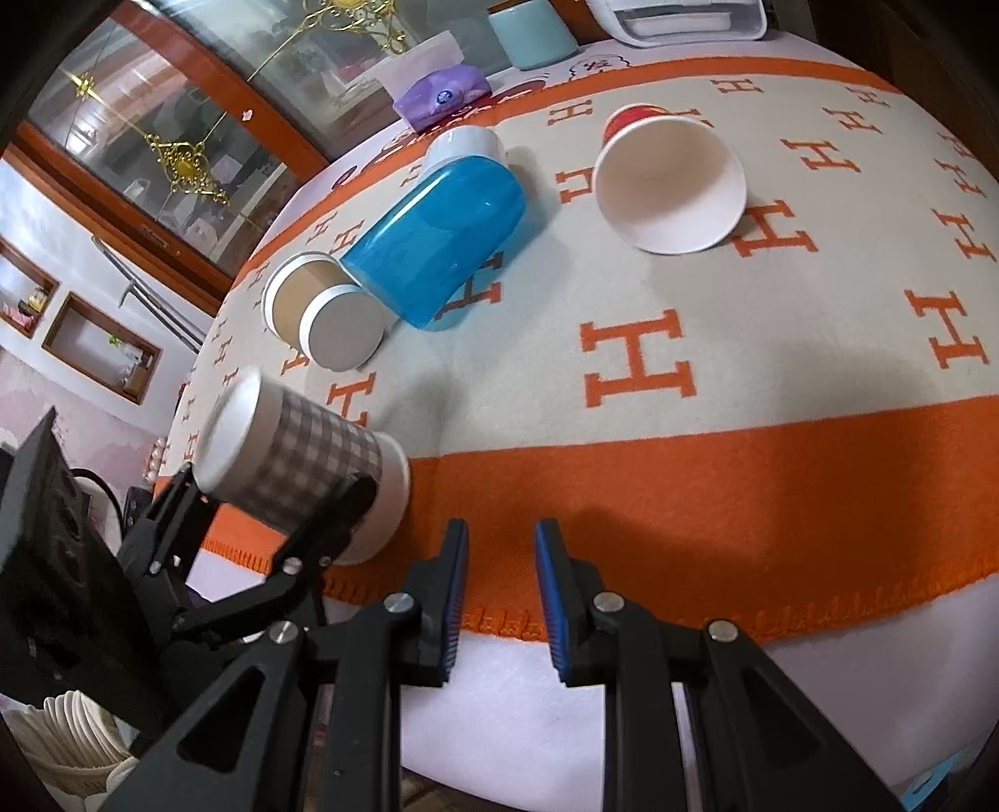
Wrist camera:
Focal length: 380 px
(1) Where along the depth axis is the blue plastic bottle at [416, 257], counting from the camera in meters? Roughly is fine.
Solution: 0.18 m
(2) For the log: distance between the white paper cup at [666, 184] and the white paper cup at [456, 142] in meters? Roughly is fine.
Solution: 0.15 m
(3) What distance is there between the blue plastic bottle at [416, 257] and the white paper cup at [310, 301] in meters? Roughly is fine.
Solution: 0.08 m
